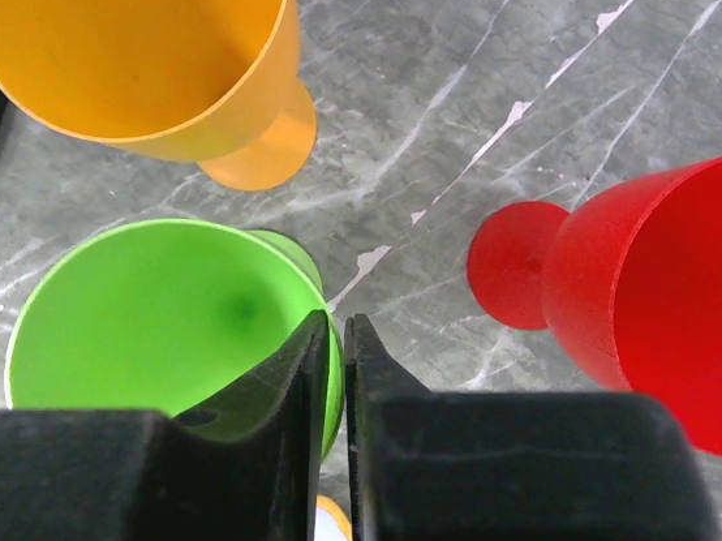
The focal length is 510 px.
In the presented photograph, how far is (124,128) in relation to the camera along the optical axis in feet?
0.565

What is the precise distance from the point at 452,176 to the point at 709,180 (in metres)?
0.155

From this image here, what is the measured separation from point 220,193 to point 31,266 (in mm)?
116

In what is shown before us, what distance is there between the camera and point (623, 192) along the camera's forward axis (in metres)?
0.155

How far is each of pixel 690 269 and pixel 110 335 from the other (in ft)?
0.674

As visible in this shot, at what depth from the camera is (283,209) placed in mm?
292

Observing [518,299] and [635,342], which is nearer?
[635,342]

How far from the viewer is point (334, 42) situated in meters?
0.288

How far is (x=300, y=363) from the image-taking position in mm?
101

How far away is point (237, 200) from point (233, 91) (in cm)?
17.0

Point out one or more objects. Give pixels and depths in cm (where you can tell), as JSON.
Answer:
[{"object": "upright green plastic wine glass", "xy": [153, 329]}, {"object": "red plastic wine glass", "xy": [674, 329]}, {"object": "orange plastic wine glass", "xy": [127, 42]}, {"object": "grey marbled table", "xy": [452, 146], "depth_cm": 29.2}]

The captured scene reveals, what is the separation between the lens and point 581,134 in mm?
294

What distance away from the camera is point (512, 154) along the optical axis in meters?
0.293

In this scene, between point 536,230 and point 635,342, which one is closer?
point 635,342

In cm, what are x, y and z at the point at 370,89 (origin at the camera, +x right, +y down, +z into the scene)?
(0.5, -10.3, 28.9)

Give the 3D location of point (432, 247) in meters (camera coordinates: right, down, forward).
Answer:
(0.041, -0.014, 0.295)

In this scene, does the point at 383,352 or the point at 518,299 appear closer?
the point at 383,352

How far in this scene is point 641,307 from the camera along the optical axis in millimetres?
201
